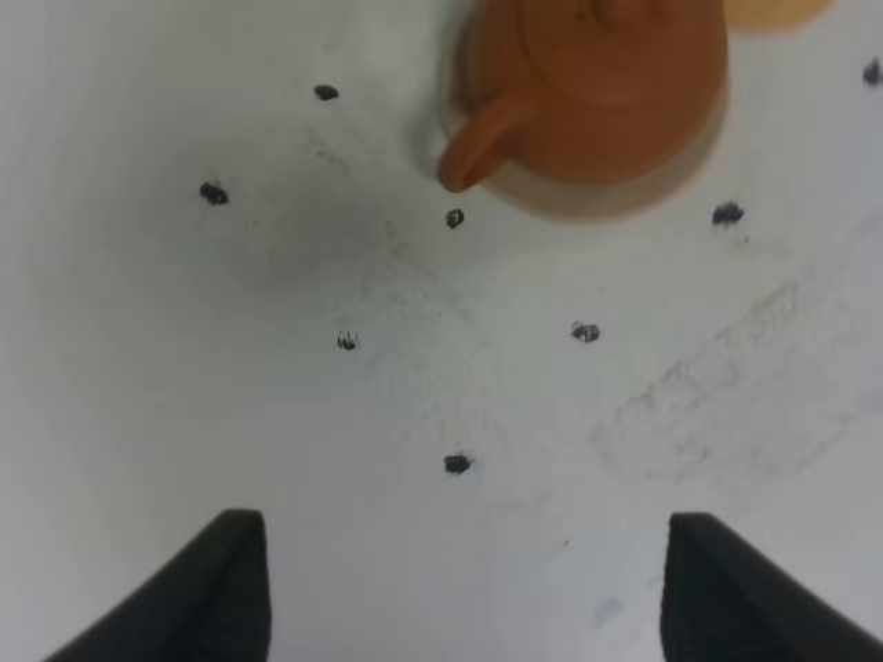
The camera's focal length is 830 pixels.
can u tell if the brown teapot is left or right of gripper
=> right
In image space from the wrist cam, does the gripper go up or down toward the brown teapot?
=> up
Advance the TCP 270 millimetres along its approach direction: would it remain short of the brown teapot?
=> No.
